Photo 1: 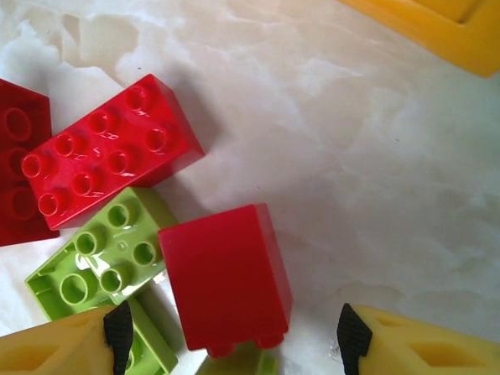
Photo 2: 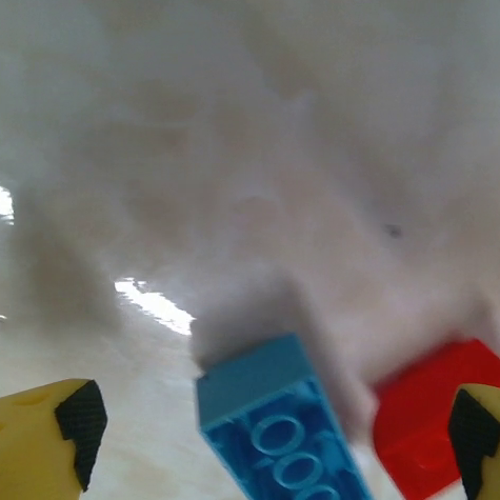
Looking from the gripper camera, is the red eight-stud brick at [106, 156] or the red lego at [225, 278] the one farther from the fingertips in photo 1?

the red eight-stud brick

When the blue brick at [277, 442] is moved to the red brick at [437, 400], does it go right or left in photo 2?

right

